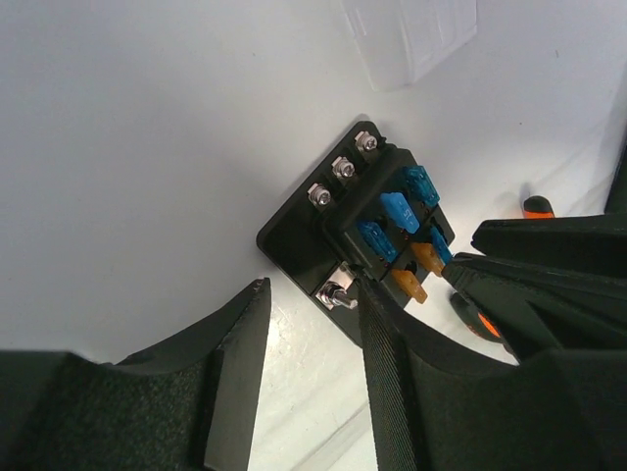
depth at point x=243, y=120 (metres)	0.135
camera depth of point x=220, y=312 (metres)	0.107
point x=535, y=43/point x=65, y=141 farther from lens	point x=535, y=43
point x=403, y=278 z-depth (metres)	0.160
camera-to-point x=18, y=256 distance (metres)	0.108
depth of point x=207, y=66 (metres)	0.124
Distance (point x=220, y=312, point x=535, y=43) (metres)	0.233
